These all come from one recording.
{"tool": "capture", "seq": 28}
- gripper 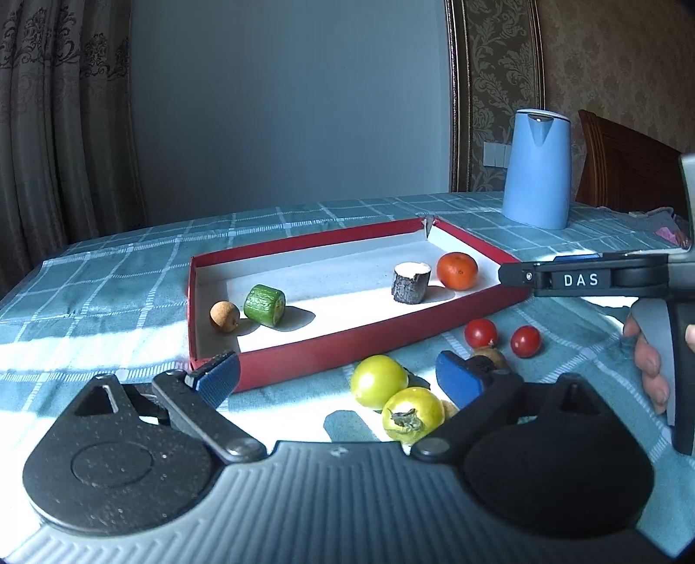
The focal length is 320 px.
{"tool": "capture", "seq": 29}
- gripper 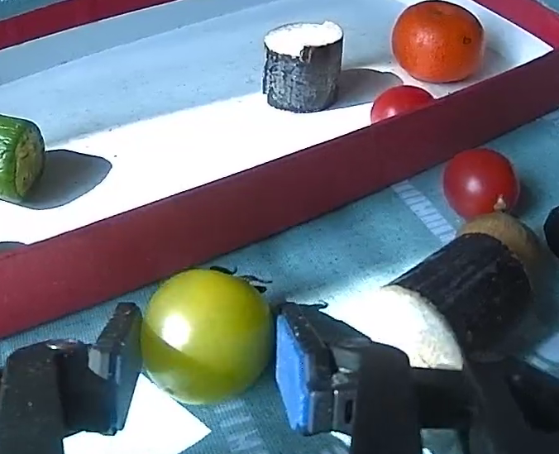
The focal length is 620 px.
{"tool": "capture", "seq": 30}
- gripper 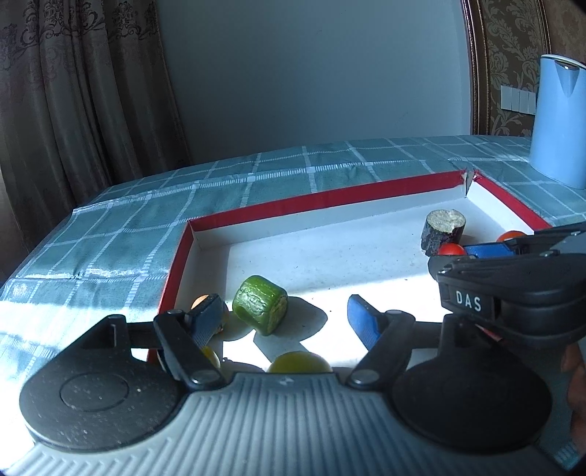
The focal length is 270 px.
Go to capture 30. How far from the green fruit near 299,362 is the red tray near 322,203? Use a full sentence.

The red tray near 322,203 and the green fruit near 299,362 are 6.7 inches apart.

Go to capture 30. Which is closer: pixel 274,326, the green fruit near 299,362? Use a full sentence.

Of pixel 274,326 and the green fruit near 299,362, the lower depth value goes to the green fruit near 299,362.

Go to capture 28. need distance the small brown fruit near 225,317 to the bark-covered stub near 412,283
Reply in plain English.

Straight-line distance, the small brown fruit near 225,317 to the bark-covered stub near 412,283: 6.5 inches.

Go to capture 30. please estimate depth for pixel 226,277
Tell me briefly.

Pixel 226,277 is at a depth of 8.8 inches.

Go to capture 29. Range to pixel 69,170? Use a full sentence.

Relative to the camera, pixel 69,170 sits at a depth of 9.4 inches.

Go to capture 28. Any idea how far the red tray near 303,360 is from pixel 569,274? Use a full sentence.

The vector from the red tray near 303,360 to pixel 569,274 has a length of 6.8 inches.

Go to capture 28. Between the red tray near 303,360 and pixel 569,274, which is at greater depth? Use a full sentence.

Of the red tray near 303,360 and pixel 569,274, the camera is farther from the red tray near 303,360.

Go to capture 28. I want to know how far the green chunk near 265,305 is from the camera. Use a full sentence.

Measured from the camera, the green chunk near 265,305 is 10.0 inches away.

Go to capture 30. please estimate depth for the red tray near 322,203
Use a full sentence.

Along the camera's viewing axis, the red tray near 322,203 is 10.2 inches out.

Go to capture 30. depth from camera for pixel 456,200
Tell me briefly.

The camera's distance to pixel 456,200 comes out to 10.6 inches.

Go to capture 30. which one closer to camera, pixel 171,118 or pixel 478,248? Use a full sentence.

Pixel 171,118 and pixel 478,248 differ in depth, and the closer of them is pixel 478,248.

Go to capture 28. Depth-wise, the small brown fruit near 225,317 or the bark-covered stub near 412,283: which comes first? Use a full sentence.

Of the bark-covered stub near 412,283 and the small brown fruit near 225,317, the one nearer the lens is the small brown fruit.

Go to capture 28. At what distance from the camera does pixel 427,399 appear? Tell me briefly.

Pixel 427,399 sits 6.1 inches from the camera.

